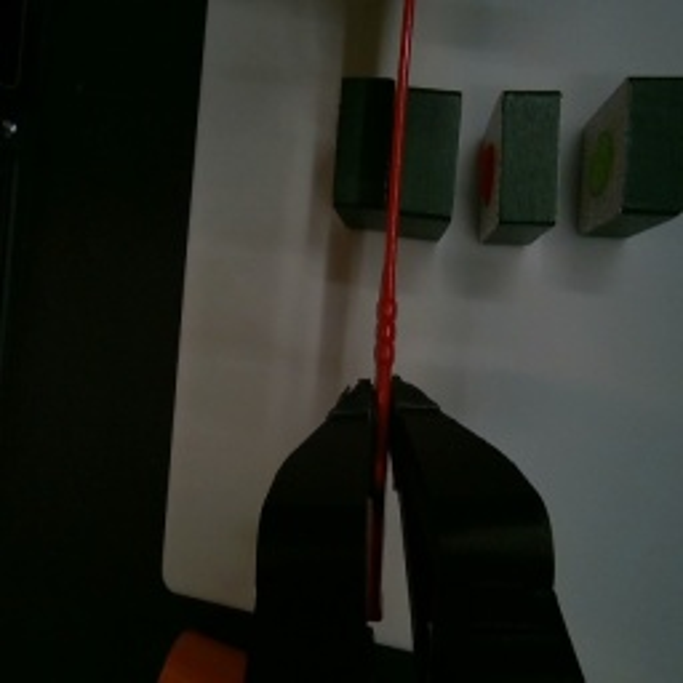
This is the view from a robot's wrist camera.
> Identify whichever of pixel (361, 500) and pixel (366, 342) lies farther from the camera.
The more distant is pixel (366, 342).
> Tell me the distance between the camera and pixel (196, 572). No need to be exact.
The camera is 209 millimeters from pixel (196, 572).
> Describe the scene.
A black gripper holds a thin red stick over a white board. Three dark green blocks sit in a row near the top, two of them showing pale sides with a red or green spot. The area to the left is very dark, and a bit of something orange shows at the bottom.
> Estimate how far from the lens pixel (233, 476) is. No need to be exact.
208 millimeters or so.
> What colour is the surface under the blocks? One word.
White
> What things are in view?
A thin red stick, three dark green blocks, a white board, black gripper jaws and part of an orange object are in view.
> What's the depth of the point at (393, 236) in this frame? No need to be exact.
It's roughly 123 millimeters from the lens.
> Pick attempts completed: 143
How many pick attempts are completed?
143 pick attempts are completed.
